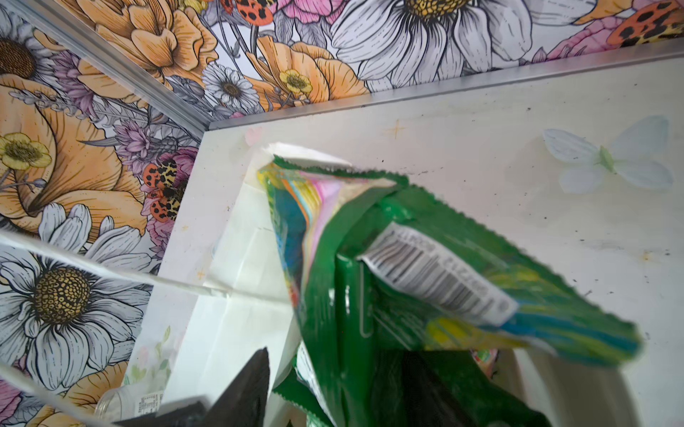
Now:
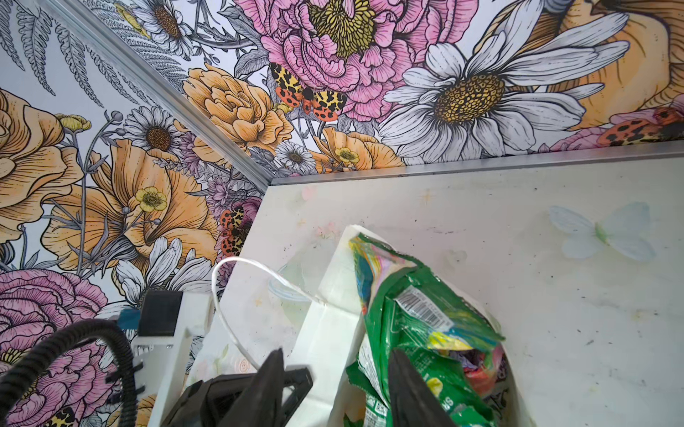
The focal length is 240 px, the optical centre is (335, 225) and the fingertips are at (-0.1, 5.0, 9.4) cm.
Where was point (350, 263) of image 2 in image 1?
[266, 215]
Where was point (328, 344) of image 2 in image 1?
[240, 358]
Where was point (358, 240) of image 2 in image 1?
[273, 167]
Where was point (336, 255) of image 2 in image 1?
[240, 207]
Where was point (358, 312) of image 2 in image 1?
[287, 299]
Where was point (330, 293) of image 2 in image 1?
[237, 275]
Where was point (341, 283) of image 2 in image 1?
[256, 255]
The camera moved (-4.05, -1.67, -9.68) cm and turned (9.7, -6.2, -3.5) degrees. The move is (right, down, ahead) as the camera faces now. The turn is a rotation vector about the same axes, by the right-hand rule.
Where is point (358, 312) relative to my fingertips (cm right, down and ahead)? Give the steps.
Same point in image 1: (287, 299)
Lens distortion: small
With the camera's turn undone = (287, 299) rotated by (-9.7, 6.2, 3.5) degrees = (305, 342)
Parallax in x = 305 − 358 = -53 px
Pixels from centre = 305 − 335 = -30 px
Depth = (focal length × move right − pixels from centre × move ahead) ÷ parallax = (240 × (-4.05) − (-30) × (-9.68)) ÷ (-53) = (-972 − 290.4) ÷ (-53) = -1262.4 ÷ (-53) = 23.8 cm
Right of the camera ≈ 2.3 cm
Down from the camera ≈ 8.0 cm
Offset = (right, down, depth) − fingertips = (2.3, 8.0, 23.8) − (-0.1, 5.0, 9.4) = (2.4, 3.0, 14.4) cm
Between the fingers? no
